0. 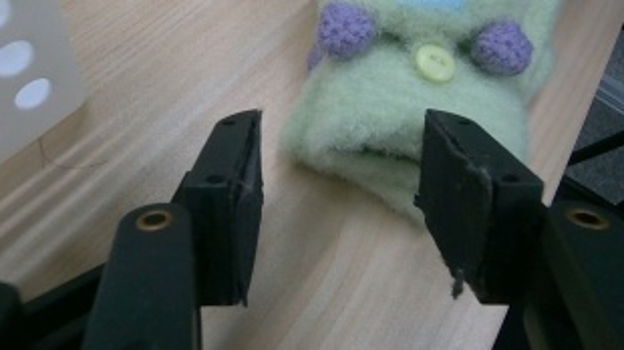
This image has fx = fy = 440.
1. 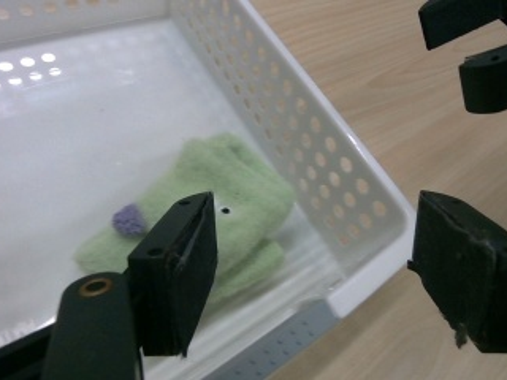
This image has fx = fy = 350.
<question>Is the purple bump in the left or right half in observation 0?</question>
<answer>right</answer>
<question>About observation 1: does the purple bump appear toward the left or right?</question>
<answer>left</answer>
